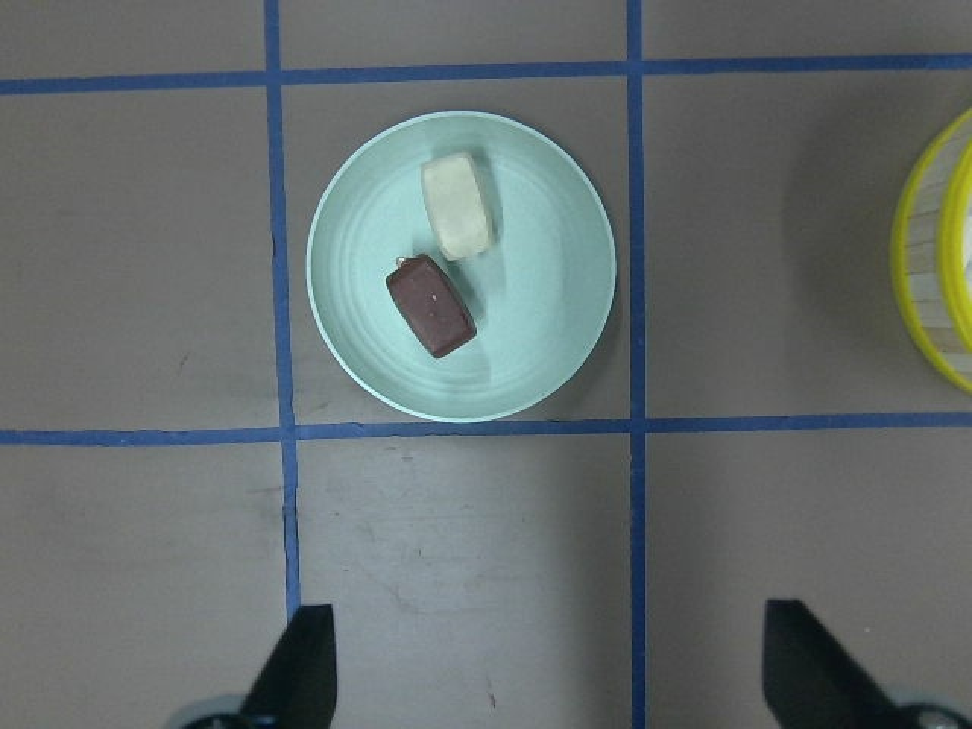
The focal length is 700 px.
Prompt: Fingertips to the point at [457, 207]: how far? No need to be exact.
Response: 31 centimeters

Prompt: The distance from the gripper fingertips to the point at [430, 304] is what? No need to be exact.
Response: 29 centimeters

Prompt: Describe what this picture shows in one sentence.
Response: A round pale green plate holding a cream block and a brown block sits on a grey surface marked with a grid of blue tape, with part of a yellow-rimmed object at the right edge.

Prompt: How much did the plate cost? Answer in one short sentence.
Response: I can't tell the plate's price from a photo.

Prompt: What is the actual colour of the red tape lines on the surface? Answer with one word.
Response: Blue

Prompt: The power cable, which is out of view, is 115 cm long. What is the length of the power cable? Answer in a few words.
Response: 115 cm

